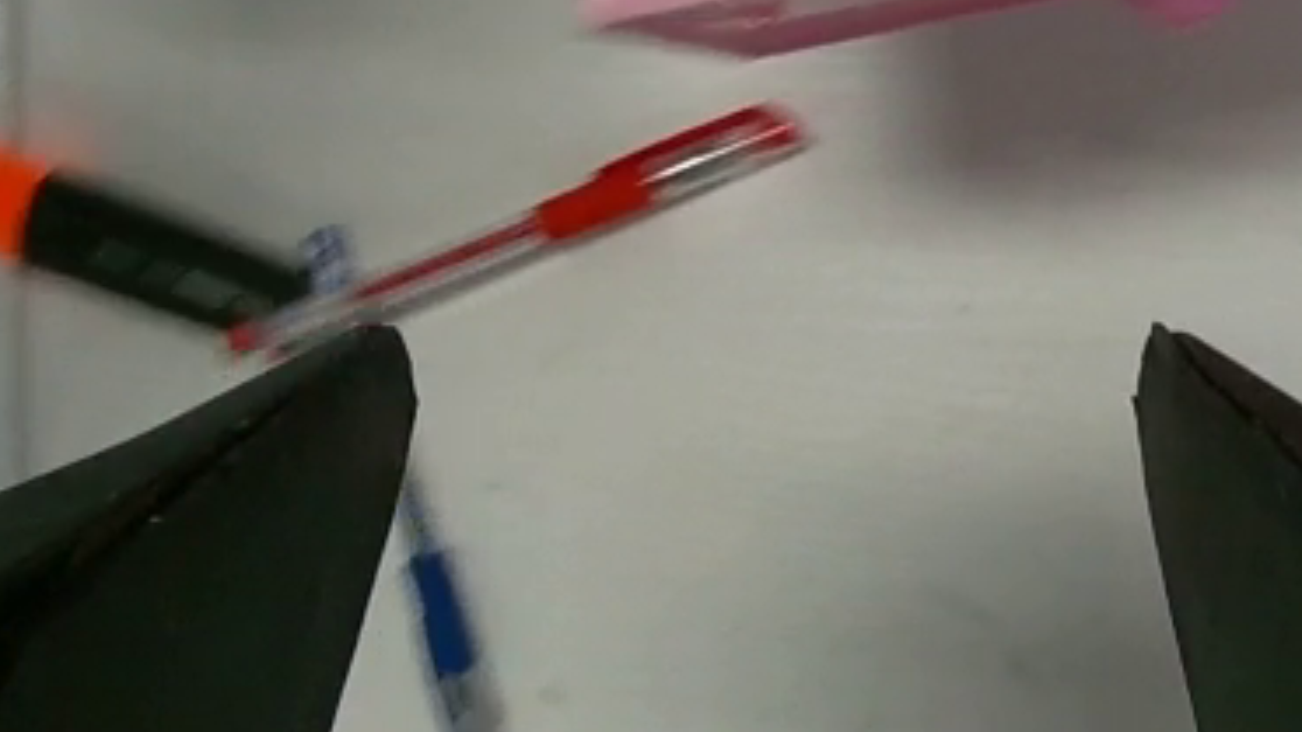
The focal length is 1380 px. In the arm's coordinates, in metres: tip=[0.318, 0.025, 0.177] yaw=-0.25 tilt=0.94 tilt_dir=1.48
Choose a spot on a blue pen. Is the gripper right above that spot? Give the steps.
Blue pen: at (467, 691)
Spot straight below the gripper: (956, 300)
Offset right in the image ~ -0.120 m
Offset up in the image ~ -0.098 m
Image right, in the arm's axes = (cos(yaw), sin(yaw)) = (cos(-0.25), sin(-0.25)) = (0.969, -0.247)
Image up, in the arm's axes = (-sin(yaw), cos(yaw)) = (0.247, 0.969)
Move = offset right * image right + offset up * image up = -0.120 * (0.969, -0.247) + (-0.098) * (0.247, 0.969) = (-0.140, -0.065) m
Goal = tip + move = (0.318, 0.025) + (-0.140, -0.065) = (0.178, -0.040) m
Distance to move = sqrt((-0.140)**2 + (-0.065)**2) = 0.154 m
Lined up (within 0.02 m)? 0.154 >= 0.02, so no
